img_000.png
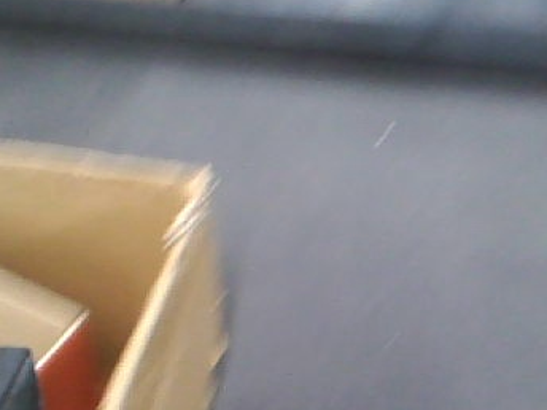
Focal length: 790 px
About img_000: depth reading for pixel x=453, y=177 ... 72.1 cm
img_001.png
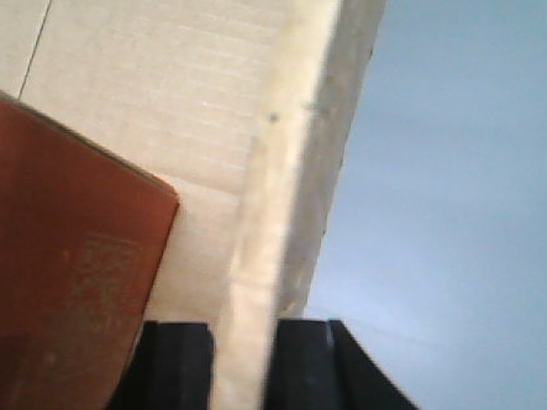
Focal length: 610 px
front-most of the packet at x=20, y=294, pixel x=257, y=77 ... The packet at x=20, y=294
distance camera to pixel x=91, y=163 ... 18.7 cm
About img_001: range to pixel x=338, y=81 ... 14.1 cm
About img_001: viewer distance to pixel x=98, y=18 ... 28.3 cm
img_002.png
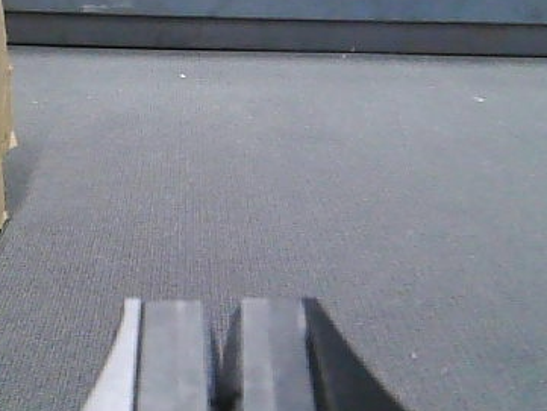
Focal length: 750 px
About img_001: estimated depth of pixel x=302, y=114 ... 11.4 cm
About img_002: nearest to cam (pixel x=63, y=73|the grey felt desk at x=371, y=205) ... The grey felt desk at x=371, y=205
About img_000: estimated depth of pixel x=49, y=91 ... 82.7 cm
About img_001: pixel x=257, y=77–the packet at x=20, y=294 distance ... 14.5 cm
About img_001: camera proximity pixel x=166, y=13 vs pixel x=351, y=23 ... Pixel x=351, y=23
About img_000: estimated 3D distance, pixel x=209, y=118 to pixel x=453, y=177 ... 24.9 cm
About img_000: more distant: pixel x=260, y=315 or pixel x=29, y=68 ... Pixel x=29, y=68
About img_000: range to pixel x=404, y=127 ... 78.0 cm
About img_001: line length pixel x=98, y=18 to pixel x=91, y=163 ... 12.5 cm
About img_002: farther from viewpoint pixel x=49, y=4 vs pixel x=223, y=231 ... Pixel x=49, y=4
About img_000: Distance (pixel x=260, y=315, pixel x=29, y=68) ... 43.3 cm
